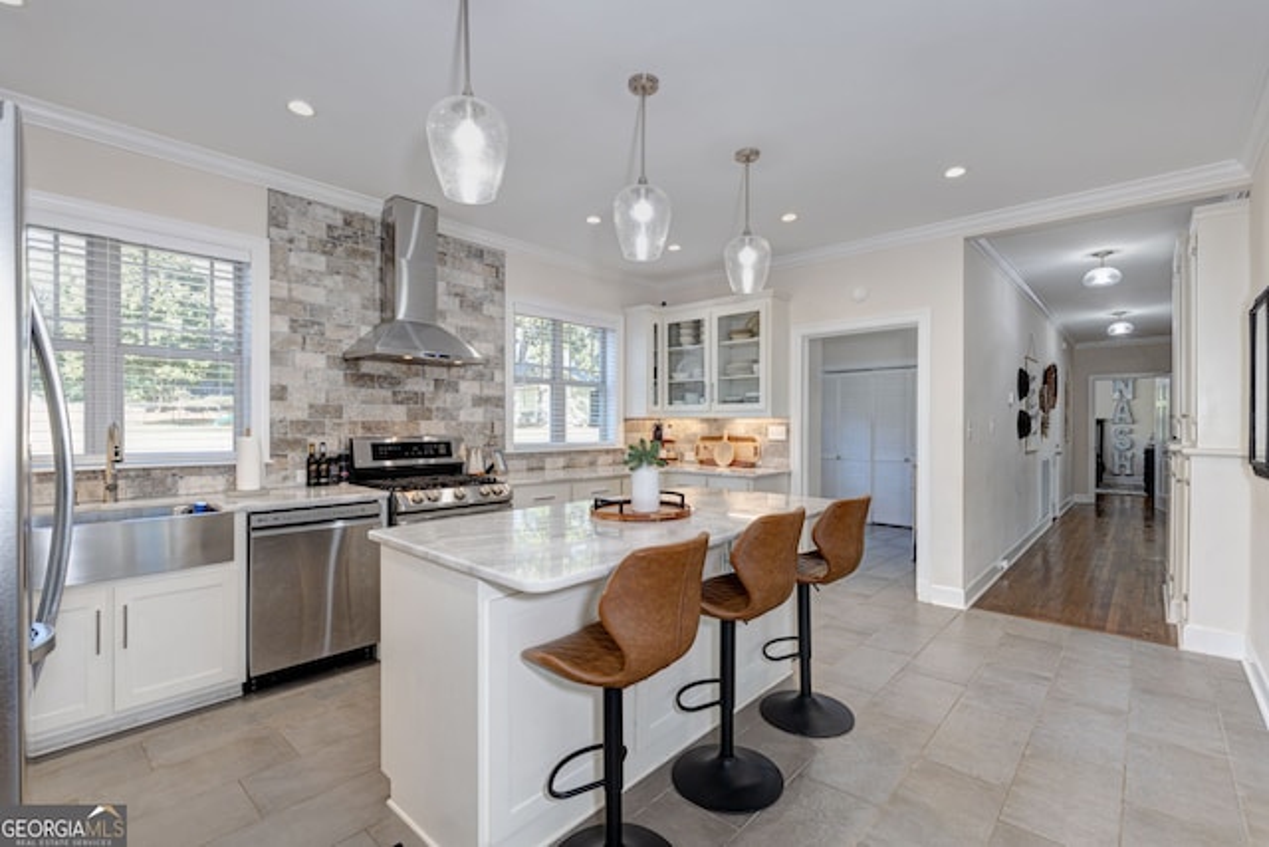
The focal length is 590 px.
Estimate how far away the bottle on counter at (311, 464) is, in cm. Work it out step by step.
Edge pixels: (311, 441), (311, 486)
True size ≈ 27.6 cm
Size in the image = 486 - 441 = 45 px
Distance = focal length × true size / size in the image = 590 × 27.6 / 45 = 361.9 cm
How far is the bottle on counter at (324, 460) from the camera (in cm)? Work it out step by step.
Edge pixels: (324, 440), (324, 485)
True size ≈ 27.5 cm
Size in the image = 485 - 440 = 45 px
Distance = focal length × true size / size in the image = 590 × 27.5 / 45 = 360.6 cm
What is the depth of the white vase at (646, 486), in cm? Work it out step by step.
Edge pixels: (645, 464), (645, 513)
True size ≈ 20.0 cm
Size in the image = 513 - 464 = 49 px
Distance = focal length × true size / size in the image = 590 × 20.0 / 49 = 240.8 cm
